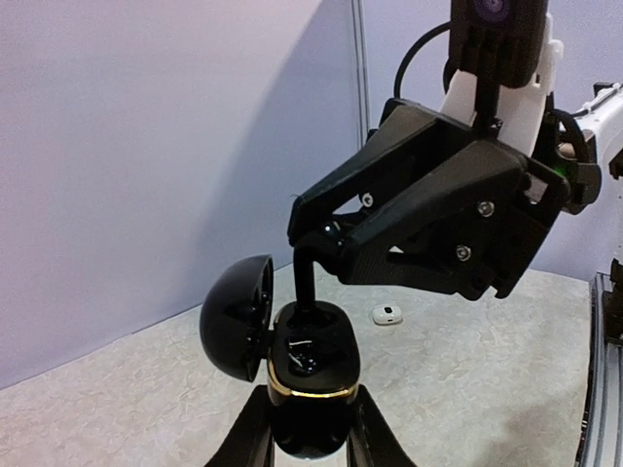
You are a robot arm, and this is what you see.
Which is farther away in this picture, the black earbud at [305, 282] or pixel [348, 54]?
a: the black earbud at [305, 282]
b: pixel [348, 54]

b

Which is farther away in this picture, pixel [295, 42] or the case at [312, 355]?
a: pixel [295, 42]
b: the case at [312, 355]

a

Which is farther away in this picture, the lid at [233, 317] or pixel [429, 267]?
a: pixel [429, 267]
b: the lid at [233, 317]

a

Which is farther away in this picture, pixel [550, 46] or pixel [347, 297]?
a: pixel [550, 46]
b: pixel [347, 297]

b

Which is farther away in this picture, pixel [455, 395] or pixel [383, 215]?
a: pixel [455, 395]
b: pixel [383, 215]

a

